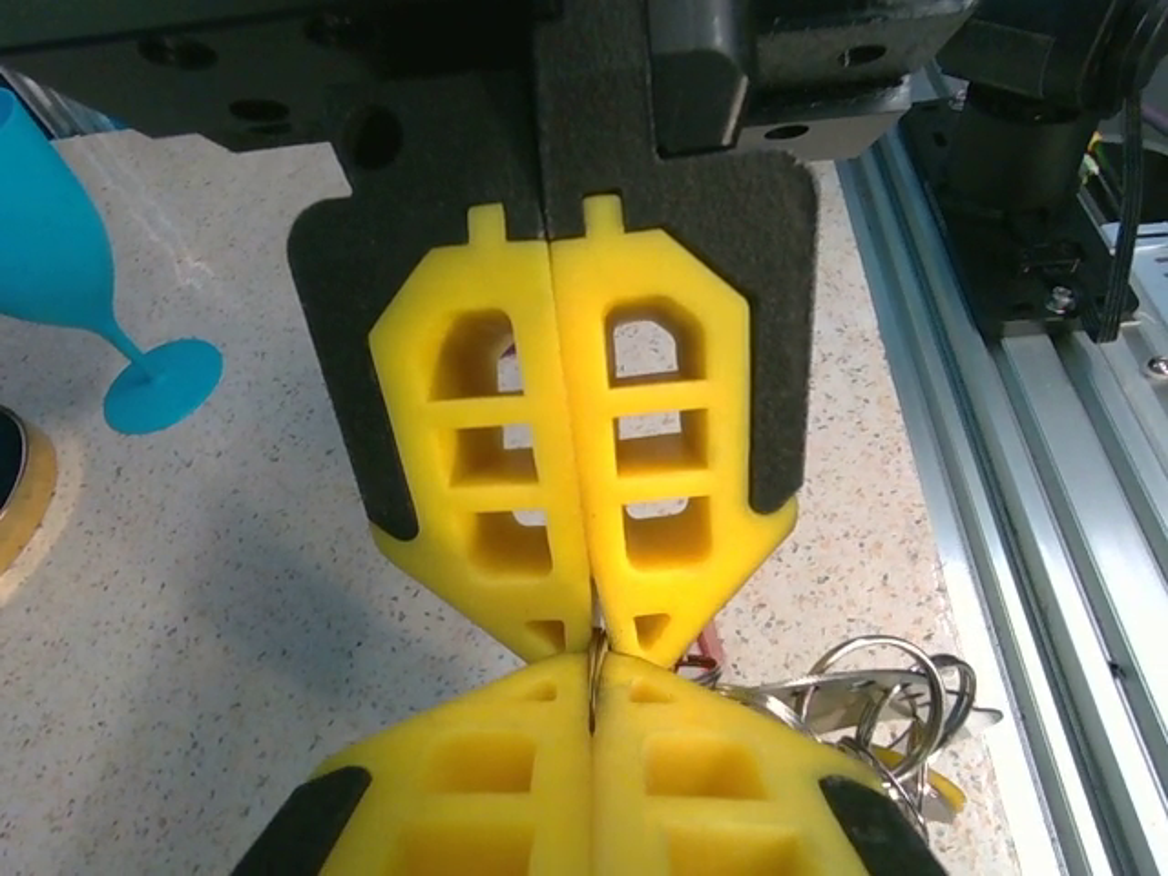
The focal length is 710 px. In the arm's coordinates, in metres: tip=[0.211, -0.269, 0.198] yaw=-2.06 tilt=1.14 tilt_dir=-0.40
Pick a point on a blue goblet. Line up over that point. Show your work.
Blue goblet: at (55, 245)
Going straight down, the gripper lands at: (692, 872)
Error right in the image ≈ -0.265 m
Error up in the image ≈ 0.234 m
Image right, in the arm's axes = (cos(yaw), sin(yaw)) = (cos(-2.06), sin(-2.06)) = (-0.470, -0.883)
Image up, in the arm's axes = (-sin(yaw), cos(yaw)) = (0.883, -0.470)
Move = error right · image right + error up · image up = -0.265 · (-0.470, -0.883) + 0.234 · (0.883, -0.470) = (0.331, 0.124) m
Goal = tip + move = (0.211, -0.269) + (0.331, 0.124) = (0.542, -0.145) m
Distance to move = √(0.331² + 0.124²) = 0.353 m
Lined up to begin with (within 0.02 m)? 0.353 ≥ 0.02, so no
